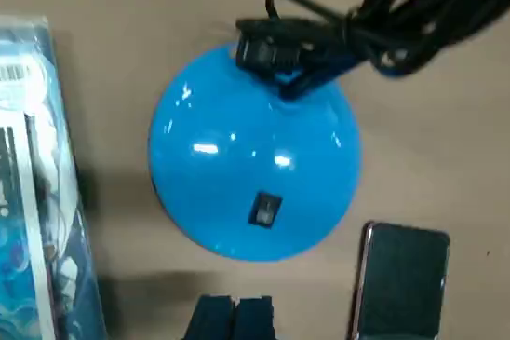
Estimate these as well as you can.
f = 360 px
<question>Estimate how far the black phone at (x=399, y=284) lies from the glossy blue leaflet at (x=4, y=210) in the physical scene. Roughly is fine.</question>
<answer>I'd say 25 cm.</answer>
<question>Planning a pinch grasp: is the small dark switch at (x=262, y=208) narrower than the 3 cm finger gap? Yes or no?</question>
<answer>yes</answer>
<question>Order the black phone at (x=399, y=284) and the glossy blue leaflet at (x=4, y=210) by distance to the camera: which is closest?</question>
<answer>The glossy blue leaflet is closer.</answer>
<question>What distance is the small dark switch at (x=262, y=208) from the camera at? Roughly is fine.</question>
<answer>20 cm from the camera.</answer>
